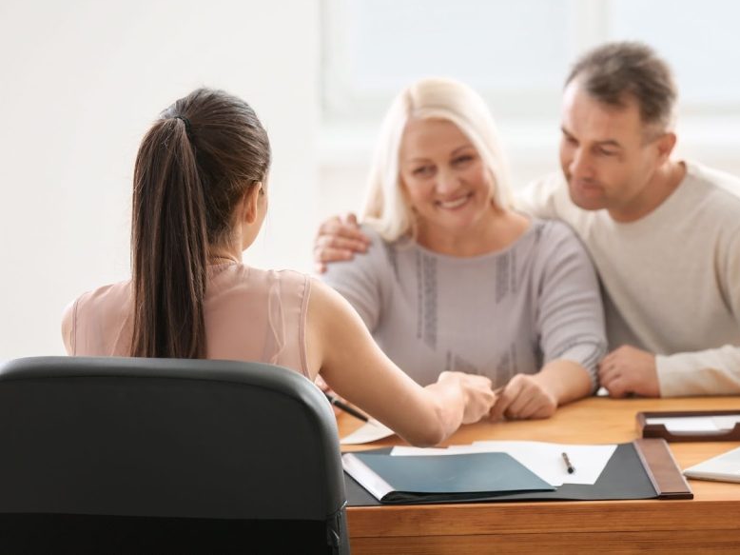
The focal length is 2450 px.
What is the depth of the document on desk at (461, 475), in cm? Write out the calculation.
Edge pixels: (350, 477), (542, 477)
Physical size: about 29.7 cm
Size in the image = 542 - 350 = 192 px
Depth = focal length * physical size / size in the image = 2450 * 29.7 / 192 = 379.0 cm
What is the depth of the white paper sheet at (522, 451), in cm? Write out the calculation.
Edge pixels: (391, 454), (608, 462)
Physical size: about 34.6 cm
Size in the image = sqrt((608 - 391)^2 + (462 - 454)^2) = 217 px
Depth = focal length * physical size / size in the image = 2450 * 34.6 / 217 = 390.6 cm
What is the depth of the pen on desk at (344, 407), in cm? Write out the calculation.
Edge pixels: (327, 398), (369, 419)
Physical size: about 8.0 cm
Size in the image = sqrt((369 - 327)^2 + (419 - 398)^2) = 47 px
Depth = focal length * physical size / size in the image = 2450 * 8.0 / 47 = 417.0 cm
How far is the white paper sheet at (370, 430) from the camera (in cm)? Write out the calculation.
Edge pixels: (341, 443), (385, 426)
Physical size: about 7.9 cm
Size in the image = sqrt((385 - 341)^2 + (443 - 426)^2) = 47 px
Depth = focal length * physical size / size in the image = 2450 * 7.9 / 47 = 411.8 cm
